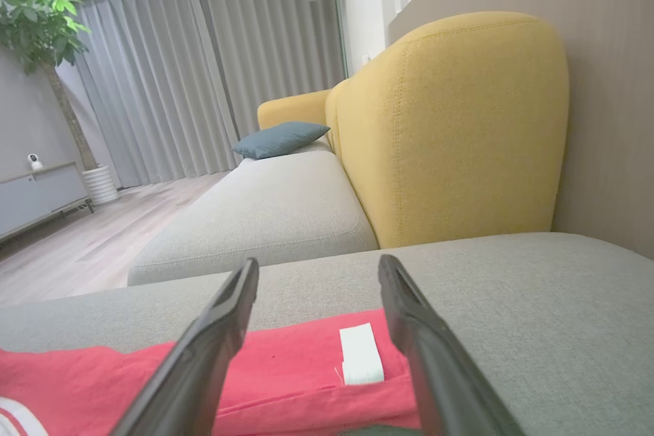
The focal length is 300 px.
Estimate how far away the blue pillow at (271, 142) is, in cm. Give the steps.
Physical span ≈ 53.7 cm
Opposite edges: (239, 153), (325, 125)
Apparent span = √((325 - 239)² + (153 - 125)²) = 90 px
Distance from the camera = focal length × physical span / apparent span = 300 × 53.7 / 90 = 179.0 cm
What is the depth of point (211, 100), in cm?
341.7
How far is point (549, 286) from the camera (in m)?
0.299
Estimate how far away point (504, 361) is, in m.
0.225
